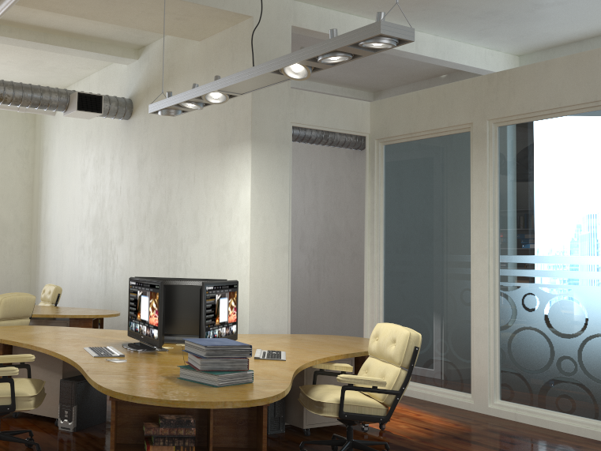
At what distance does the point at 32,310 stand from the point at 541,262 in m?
5.31

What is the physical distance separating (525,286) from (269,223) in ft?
8.33

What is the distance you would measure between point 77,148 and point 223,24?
4.51 m

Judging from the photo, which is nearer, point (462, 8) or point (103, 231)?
point (462, 8)

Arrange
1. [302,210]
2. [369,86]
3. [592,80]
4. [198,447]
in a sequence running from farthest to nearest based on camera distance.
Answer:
[302,210] > [369,86] > [592,80] > [198,447]

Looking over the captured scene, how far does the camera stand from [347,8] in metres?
8.53

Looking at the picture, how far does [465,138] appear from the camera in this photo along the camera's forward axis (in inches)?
315

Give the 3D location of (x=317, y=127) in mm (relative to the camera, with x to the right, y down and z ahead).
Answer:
(179, -1133, 8352)

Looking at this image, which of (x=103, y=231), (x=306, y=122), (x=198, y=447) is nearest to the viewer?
(x=198, y=447)

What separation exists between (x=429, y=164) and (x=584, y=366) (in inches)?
101

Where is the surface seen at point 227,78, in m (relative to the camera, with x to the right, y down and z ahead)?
(-0.59, -1.21, 5.76)

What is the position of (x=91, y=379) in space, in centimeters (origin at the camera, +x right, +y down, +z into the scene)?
(-121, 91, 399)

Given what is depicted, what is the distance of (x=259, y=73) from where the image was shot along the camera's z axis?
5.44m

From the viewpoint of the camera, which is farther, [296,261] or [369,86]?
[296,261]

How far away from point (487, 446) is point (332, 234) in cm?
747

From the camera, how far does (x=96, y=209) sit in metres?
10.6

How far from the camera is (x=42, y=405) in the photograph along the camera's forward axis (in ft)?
18.9

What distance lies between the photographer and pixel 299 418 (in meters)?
6.08

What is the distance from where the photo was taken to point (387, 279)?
870 cm

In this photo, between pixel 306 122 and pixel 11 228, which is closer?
pixel 306 122

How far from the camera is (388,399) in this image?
5.17 meters

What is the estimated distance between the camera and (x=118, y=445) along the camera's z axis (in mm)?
3950

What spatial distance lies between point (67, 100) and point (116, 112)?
78 centimetres
